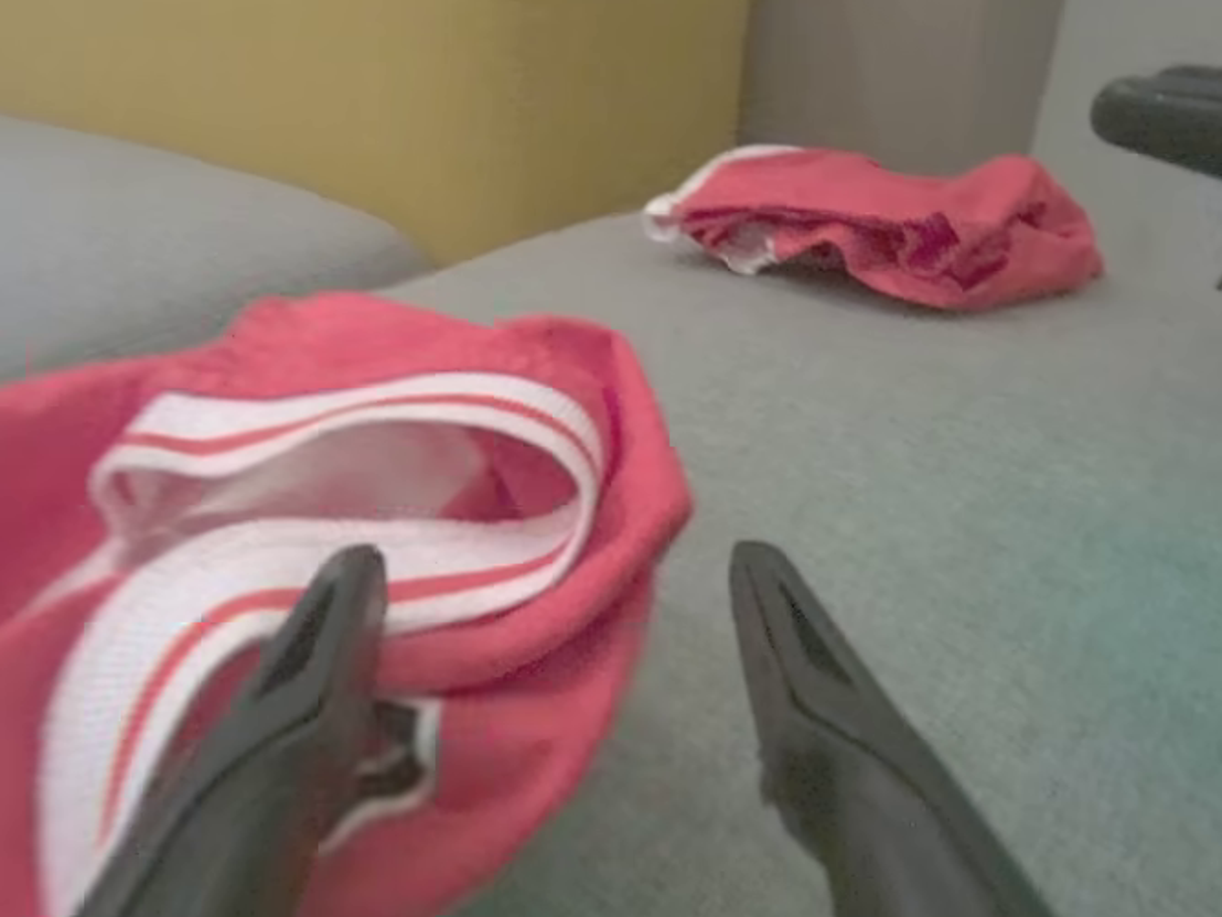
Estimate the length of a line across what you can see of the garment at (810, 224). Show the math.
Actual span ≈ 19.6 cm
Edge pixels: (644, 218), (1092, 236)
Span in the image = √((1092 − 644)² + (236 − 218)²) = 448 px
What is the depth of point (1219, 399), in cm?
30.5
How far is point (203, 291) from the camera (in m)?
0.512
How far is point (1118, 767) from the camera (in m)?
0.168
